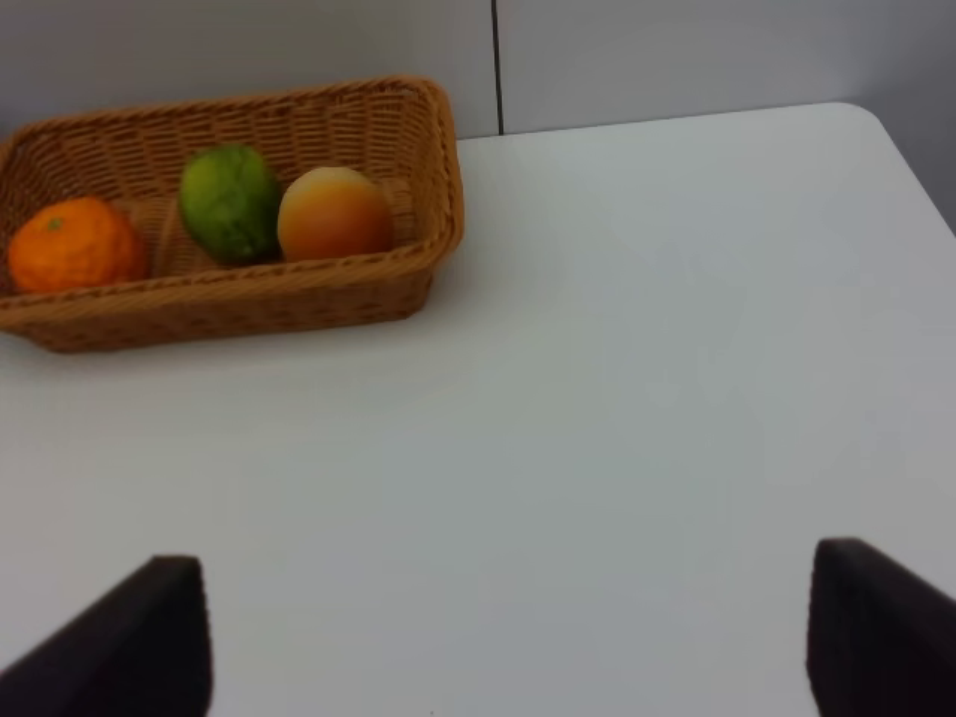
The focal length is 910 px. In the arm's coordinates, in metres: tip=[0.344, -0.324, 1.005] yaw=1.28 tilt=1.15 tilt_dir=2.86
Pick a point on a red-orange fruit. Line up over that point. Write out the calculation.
Red-orange fruit: pixel (335, 214)
Spot straight below the gripper: below the picture
Gap right in the picture ≈ -0.080 m
Gap up in the picture ≈ 0.360 m
Picture right, in the arm's axes = (cos(yaw), sin(yaw)) = (cos(1.28), sin(1.28)) = (0.287, 0.958)
Picture up, in the arm's axes = (-sin(yaw), cos(yaw)) = (-0.958, 0.287)
Move = gap right × picture right + gap up × picture up = -0.080 × (0.287, 0.958) + 0.360 × (-0.958, 0.287) = (-0.368, 0.027) m
Goal = tip + move = (0.344, -0.324) + (-0.368, 0.027) = (-0.024, -0.297) m
Distance to move = √((-0.368)² + 0.027²) = 0.369 m
Lined up to begin with (within 0.02 m)? 0.369 ≥ 0.02, so no
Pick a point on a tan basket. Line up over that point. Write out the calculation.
Tan basket: pixel (224, 306)
Spot straight below the gripper: below the picture
Gap right in the picture ≈ -0.142 m
Gap up in the picture ≈ 0.318 m
Picture right, in the arm's axes = (cos(yaw), sin(yaw)) = (cos(1.28), sin(1.28)) = (0.287, 0.958)
Picture up, in the arm's axes = (-sin(yaw), cos(yaw)) = (-0.958, 0.287)
Move = gap right × picture right + gap up × picture up = -0.142 × (0.287, 0.958) + 0.318 × (-0.958, 0.287) = (-0.345, -0.045) m
Goal = tip + move = (0.344, -0.324) + (-0.345, -0.045) = (-0.001, -0.369) m
Distance to move = √((-0.345)² + (-0.045)²) = 0.348 m
Lined up to begin with (within 0.02 m)? 0.348 ≥ 0.02, so no
